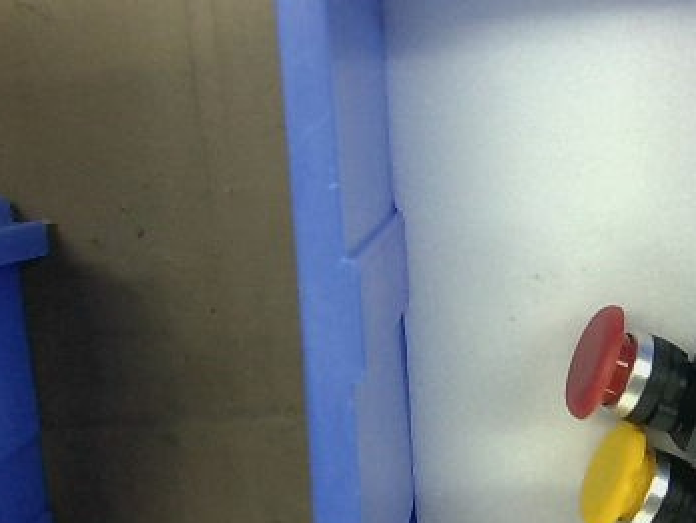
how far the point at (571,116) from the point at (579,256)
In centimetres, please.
My estimate is 4.8 centimetres.
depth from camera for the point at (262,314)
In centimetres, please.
Somewhere near 36.0 centimetres.
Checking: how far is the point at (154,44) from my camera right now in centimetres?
About 35.2 centimetres.
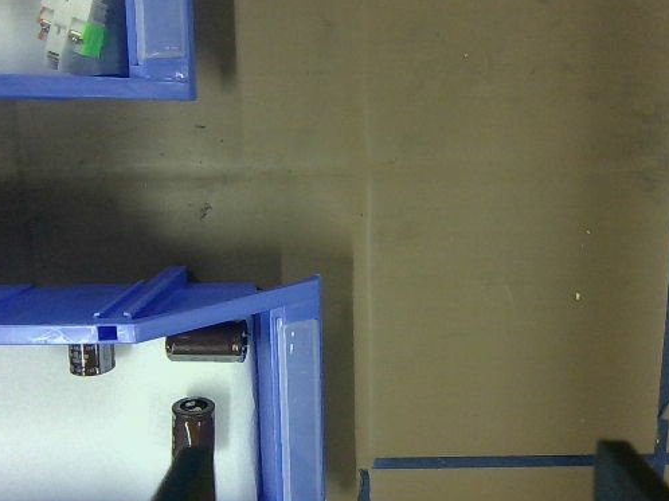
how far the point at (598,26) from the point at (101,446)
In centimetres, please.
My estimate is 47.9 centimetres.
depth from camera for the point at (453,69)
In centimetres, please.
Somewhere near 43.8 centimetres.
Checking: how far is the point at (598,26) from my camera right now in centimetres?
About 42.7 centimetres.
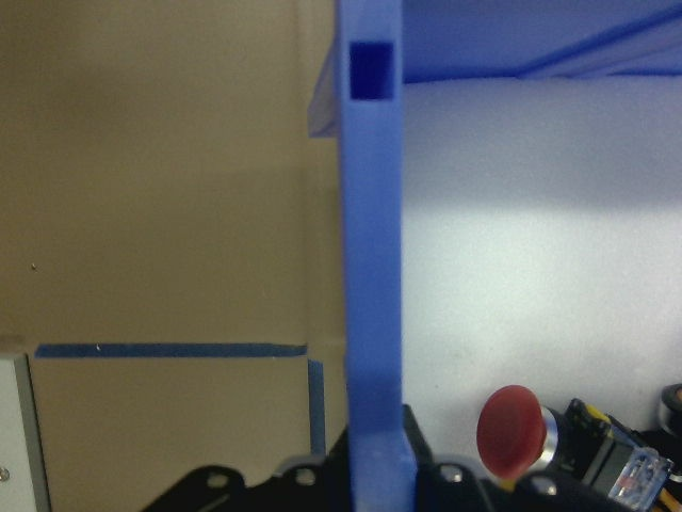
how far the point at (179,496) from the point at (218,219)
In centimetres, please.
My estimate is 22.2 centimetres.
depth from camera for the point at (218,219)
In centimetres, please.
Somewhere near 30.8 centimetres.
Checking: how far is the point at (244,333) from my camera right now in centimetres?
About 32.0 centimetres.
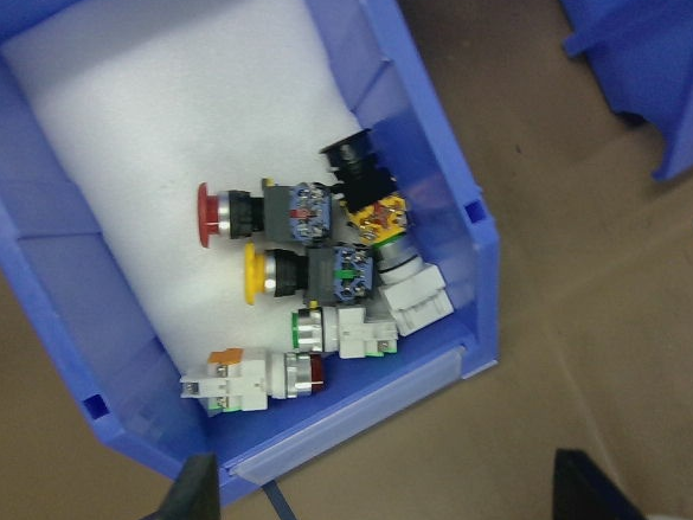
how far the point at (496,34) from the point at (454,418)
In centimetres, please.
My estimate is 27.9 centimetres.
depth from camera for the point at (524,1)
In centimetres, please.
Somewhere near 38.9 centimetres.
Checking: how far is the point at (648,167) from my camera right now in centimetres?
About 41.0 centimetres.
